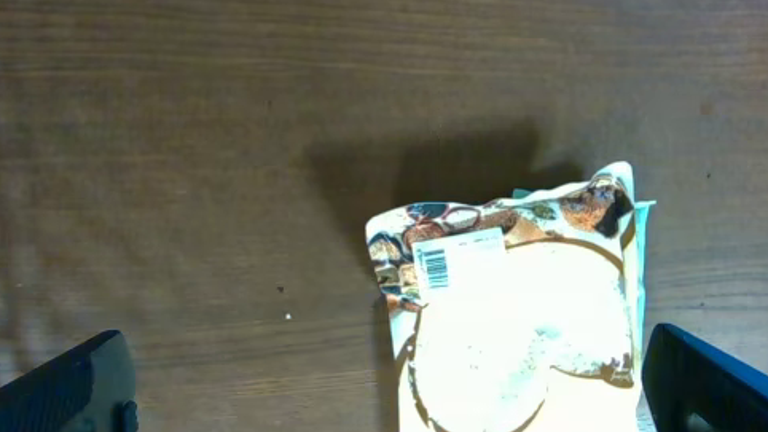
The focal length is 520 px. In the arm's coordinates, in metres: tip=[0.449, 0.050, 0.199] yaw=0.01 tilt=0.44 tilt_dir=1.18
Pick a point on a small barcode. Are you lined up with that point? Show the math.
Small barcode: pixel (434, 257)
Spot straight below the gripper: (322, 212)
Error right in the picture ≈ 0.058 m
Error up in the picture ≈ -0.021 m
Picture right, in the arm's axes = (cos(yaw), sin(yaw)) = (cos(0.01), sin(0.01)) = (1.000, 0.010)
Picture up, in the arm's axes = (-sin(yaw), cos(yaw)) = (-0.010, 1.000)
Move = error right × picture right + error up × picture up = 0.058 × (1.000, 0.010) + (-0.021) × (-0.010, 1.000) = (0.058, -0.020) m
Target = tip + move = (0.449, 0.050) + (0.058, -0.020) = (0.507, 0.030) m
Length of the move = √(0.058² + (-0.020)²) = 0.061 m
Lined up (within 0.02 m)? 0.061 ≥ 0.02, so no
